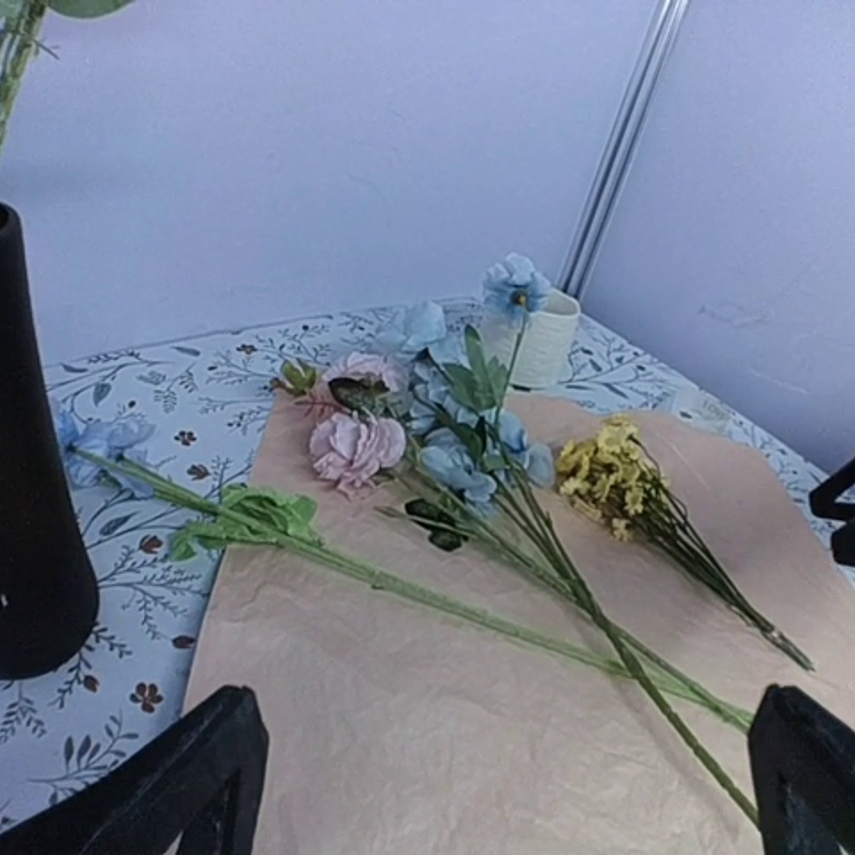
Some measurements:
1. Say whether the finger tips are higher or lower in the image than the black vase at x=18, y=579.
lower
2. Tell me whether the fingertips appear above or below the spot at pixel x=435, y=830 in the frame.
above
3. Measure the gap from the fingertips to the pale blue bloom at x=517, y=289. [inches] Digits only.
17.7
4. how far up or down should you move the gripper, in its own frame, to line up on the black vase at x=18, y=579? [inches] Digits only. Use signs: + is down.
2.3
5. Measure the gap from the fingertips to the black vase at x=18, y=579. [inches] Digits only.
9.1
